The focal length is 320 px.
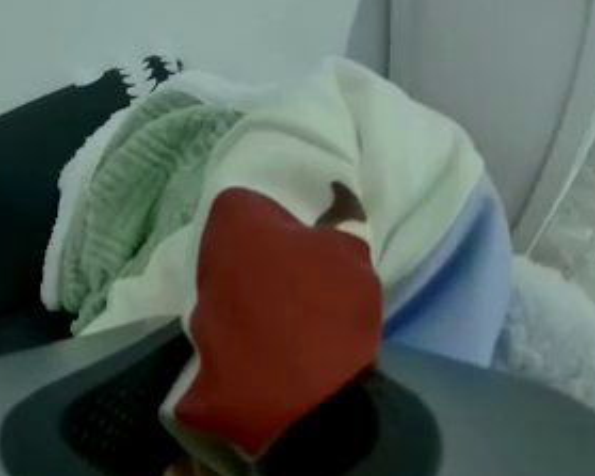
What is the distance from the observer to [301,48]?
1.626 ft

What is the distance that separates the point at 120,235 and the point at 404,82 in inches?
23.89

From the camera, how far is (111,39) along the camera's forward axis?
1.055 ft

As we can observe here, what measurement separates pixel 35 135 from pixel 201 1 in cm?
29.9

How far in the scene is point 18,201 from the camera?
32.6 centimetres

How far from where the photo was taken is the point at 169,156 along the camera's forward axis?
0.837 ft

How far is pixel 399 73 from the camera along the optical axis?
24.11 inches

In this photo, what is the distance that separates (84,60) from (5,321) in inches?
16.47

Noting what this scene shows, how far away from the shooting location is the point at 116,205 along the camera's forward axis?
0.867ft

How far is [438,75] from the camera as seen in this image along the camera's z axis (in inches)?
22.04

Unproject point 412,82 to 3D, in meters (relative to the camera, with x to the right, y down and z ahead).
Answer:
(0.246, -0.301, 0.606)

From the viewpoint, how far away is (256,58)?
1.519ft

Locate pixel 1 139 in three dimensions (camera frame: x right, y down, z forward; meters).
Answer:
(-0.372, -0.107, 0.287)

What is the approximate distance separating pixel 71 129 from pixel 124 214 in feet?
0.577

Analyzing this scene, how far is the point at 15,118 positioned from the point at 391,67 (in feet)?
2.233

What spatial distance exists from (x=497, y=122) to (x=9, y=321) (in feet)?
2.846

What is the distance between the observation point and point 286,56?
49.1cm

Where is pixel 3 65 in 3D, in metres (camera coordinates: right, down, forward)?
(-0.366, -0.203, 0.257)
